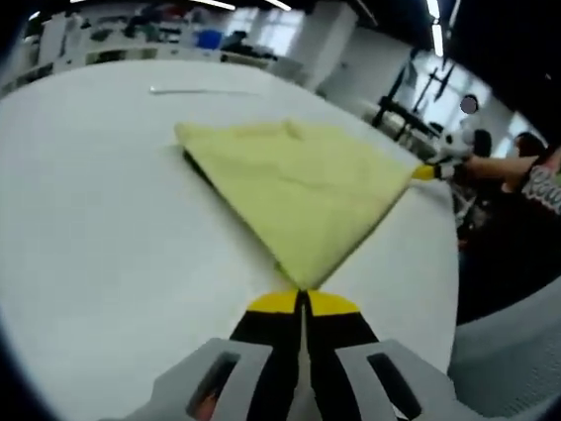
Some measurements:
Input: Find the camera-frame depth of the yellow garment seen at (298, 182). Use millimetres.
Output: I'd say 214 millimetres.
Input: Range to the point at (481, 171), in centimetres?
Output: Depth: 31.0 centimetres.
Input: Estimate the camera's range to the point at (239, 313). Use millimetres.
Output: Somewhere near 107 millimetres.
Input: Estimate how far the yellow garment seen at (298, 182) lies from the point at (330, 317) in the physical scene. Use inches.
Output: Approximately 6.0 inches.
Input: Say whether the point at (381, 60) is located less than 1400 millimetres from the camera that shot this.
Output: nope
